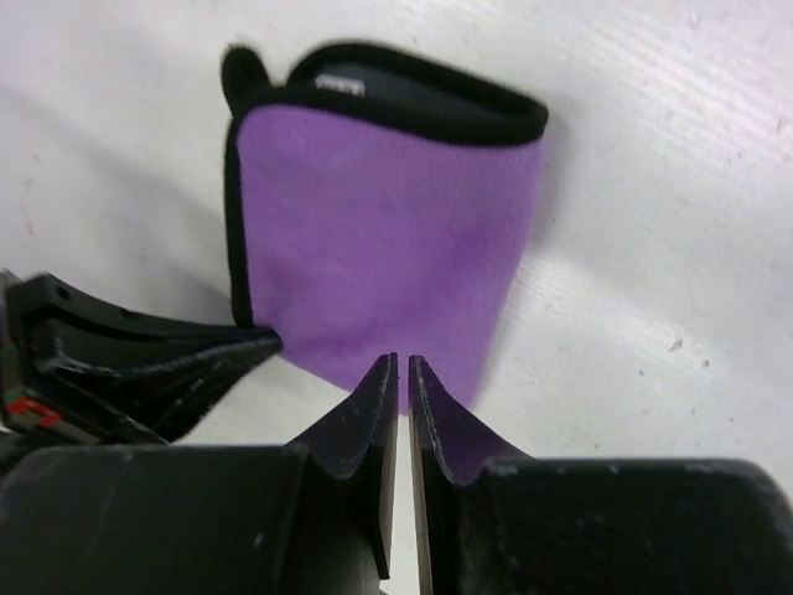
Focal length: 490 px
my fingertips and the black edging seen at (524, 127): how far apart in millimeters? 105
Forward distance along the approach axis, fingertips to the purple towel seen at (384, 232) in millimeters? 87
Does the direction the gripper faces take it within 40 millimetres of the purple towel seen at (384, 232)? Return a boolean. true
